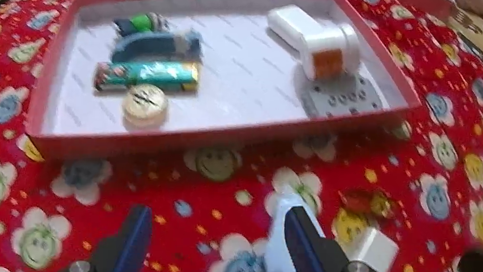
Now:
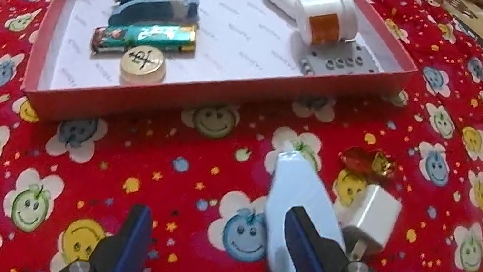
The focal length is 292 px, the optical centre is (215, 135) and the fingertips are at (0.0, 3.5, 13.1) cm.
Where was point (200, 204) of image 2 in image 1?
[201, 247]
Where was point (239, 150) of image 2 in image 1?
[240, 193]
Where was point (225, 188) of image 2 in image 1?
[226, 232]
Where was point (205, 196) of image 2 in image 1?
[206, 240]
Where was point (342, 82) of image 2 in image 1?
[345, 121]
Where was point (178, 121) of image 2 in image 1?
[180, 163]
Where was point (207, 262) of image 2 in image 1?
out of view
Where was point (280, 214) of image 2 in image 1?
[279, 250]
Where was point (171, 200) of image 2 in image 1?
[173, 243]
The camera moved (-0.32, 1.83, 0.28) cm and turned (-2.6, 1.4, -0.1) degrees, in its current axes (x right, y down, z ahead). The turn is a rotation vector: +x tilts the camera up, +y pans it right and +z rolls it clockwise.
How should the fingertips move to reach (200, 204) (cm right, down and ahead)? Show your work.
In image 1: (201, 247)
Lens distortion: too large to triangulate
Estimated depth ≈ 15.3 cm
Right of the camera = (x - centre x) · depth / focal length = (200 - 215) · 15.3 / 292 = -0.8 cm
Down from the camera = (y - centre y) · depth / focal length = (204 - 135) · 15.3 / 292 = 3.6 cm
From the fingertips = (right, down, depth) - fingertips = (-0.8, 3.6, 15.3) - (0.0, 3.5, 13.1) = (-0.8, 0.1, 2.2) cm
Between the fingers? no
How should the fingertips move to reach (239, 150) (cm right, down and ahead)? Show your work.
In image 1: (240, 193)
Lens distortion: small
Without the rotation = (240, 193) rotated by (2.6, -1.4, 0.1) degrees = (233, 179)
Disparity in y = 179 - 150 = 29 px
Pixels from centre = 179 - 135 = 44 px
Depth = (focal length · move down - pixels from centre · move ahead) / disparity = (292 · 1.83 - 44 · 0.28) / 29 = (534.36 - 12.32) / 29 = 522.04 / 29 = 18.0 cm
Right of the camera = (x - centre x) · depth / focal length = (239 - 215) · 18.0 / 292 = 1.5 cm
Down from the camera = (y - centre y) · depth / focal length = (150 - 135) · 18.0 / 292 = 0.9 cm
From the fingertips = (right, down, depth) - fingertips = (1.5, 0.9, 18.0) - (0.0, 3.5, 13.1) = (1.5, -2.6, 4.9) cm
Between the fingers? no
